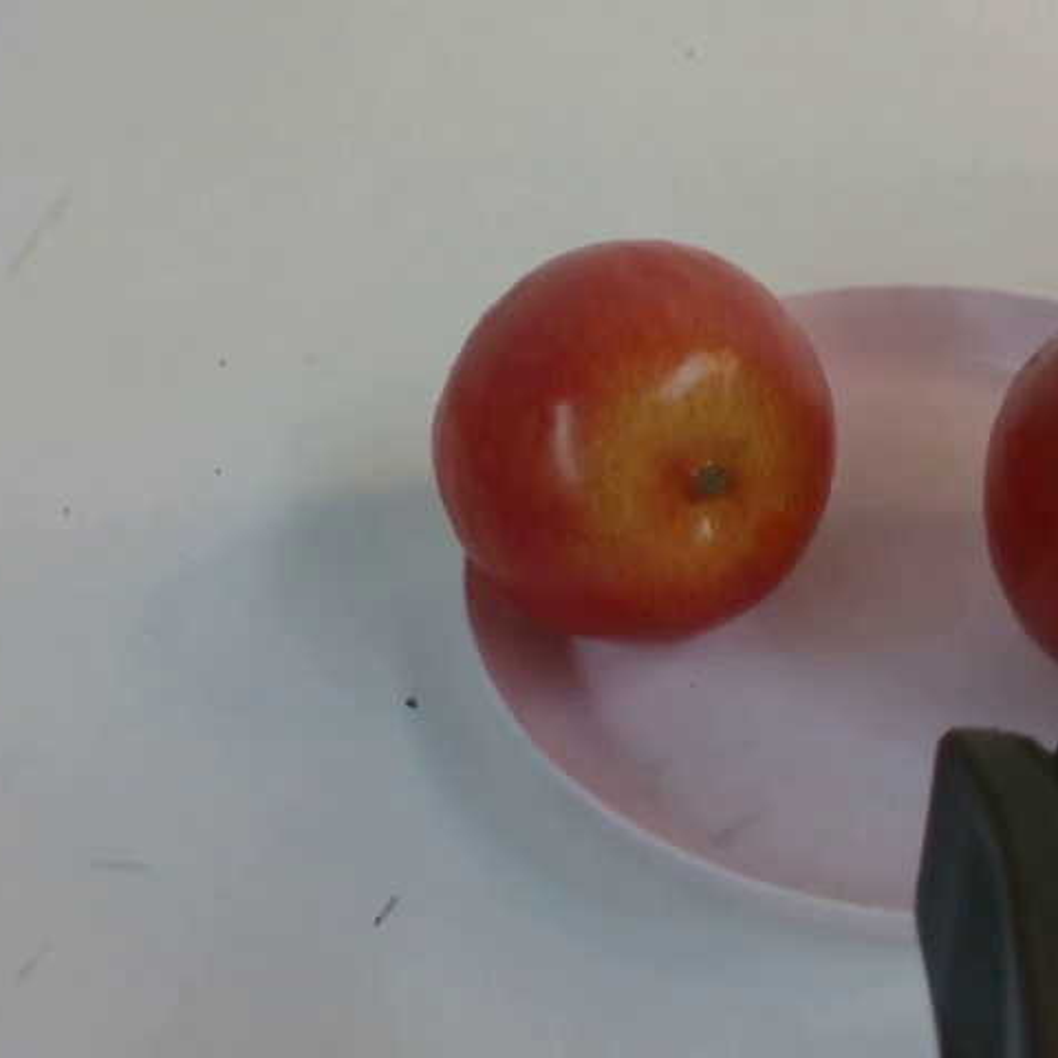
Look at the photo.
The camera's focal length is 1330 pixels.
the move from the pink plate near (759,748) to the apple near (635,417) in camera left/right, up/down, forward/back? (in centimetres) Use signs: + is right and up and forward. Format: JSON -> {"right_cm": -2.9, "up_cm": 6.2, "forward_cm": -4.6}
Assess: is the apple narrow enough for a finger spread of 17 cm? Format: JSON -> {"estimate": true}
